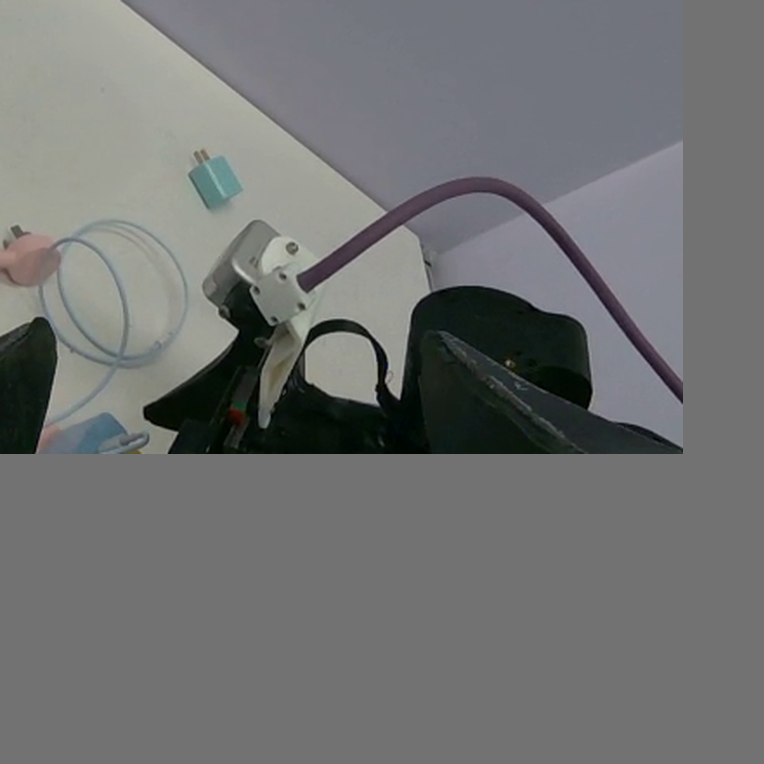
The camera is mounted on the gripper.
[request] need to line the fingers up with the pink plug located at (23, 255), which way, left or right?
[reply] Left, I think.
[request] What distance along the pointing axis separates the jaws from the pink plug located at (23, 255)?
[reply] Still 0.211m.
